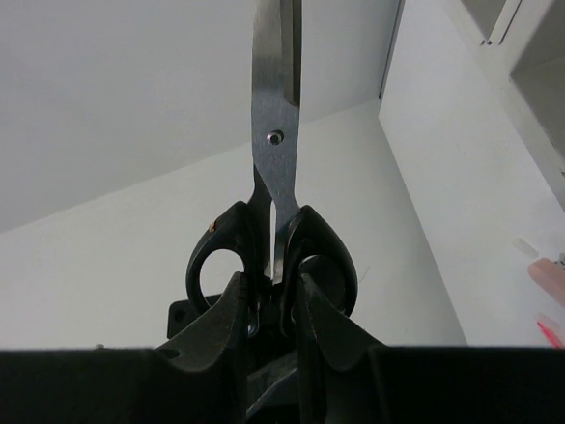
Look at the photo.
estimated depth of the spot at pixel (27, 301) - 1002 millimetres.
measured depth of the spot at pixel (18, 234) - 1032 millimetres.
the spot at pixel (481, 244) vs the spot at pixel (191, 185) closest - The spot at pixel (481, 244).
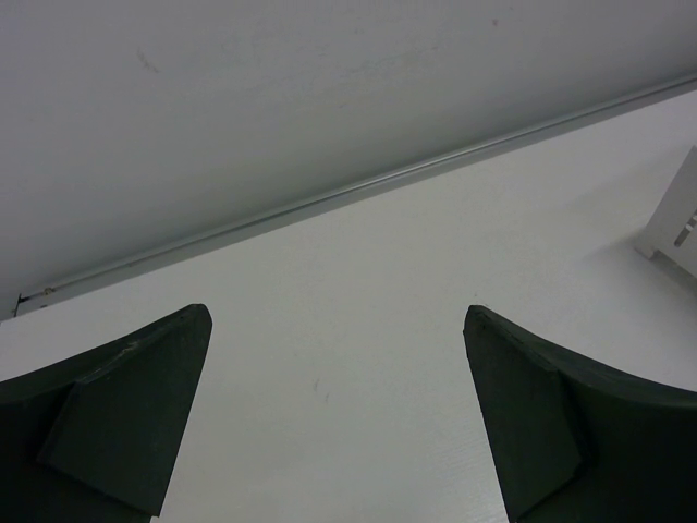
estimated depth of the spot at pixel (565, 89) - 594 millimetres.
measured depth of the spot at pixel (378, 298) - 448 millimetres.
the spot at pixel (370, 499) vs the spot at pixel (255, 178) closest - The spot at pixel (370, 499).
